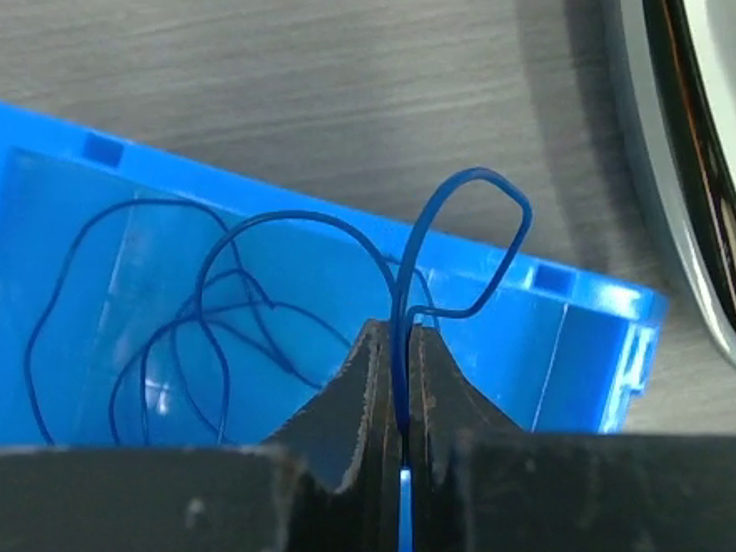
The TCP must translate sideways to align with the blue bin at (561, 344), by 7.1 centimeters right.
Moving straight along its axis, the tool tip reaches the level of the blue bin at (561, 344) after 8.1 centimeters.
